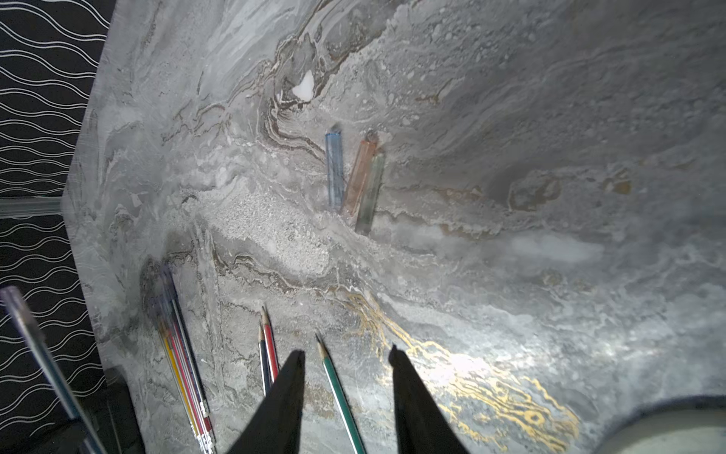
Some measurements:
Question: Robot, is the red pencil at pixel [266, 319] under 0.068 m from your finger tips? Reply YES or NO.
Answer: NO

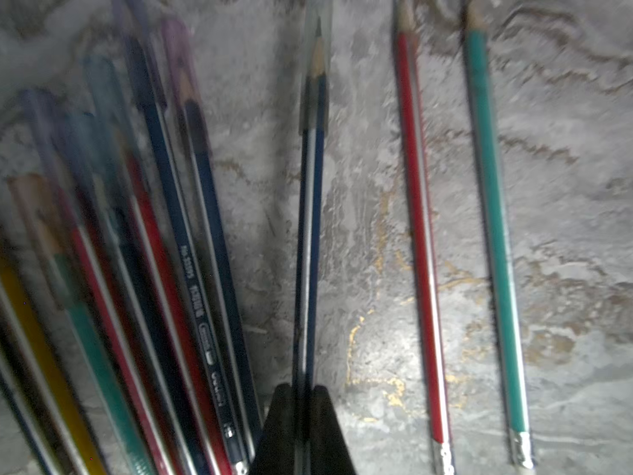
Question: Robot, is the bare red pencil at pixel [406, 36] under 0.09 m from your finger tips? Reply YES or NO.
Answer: NO

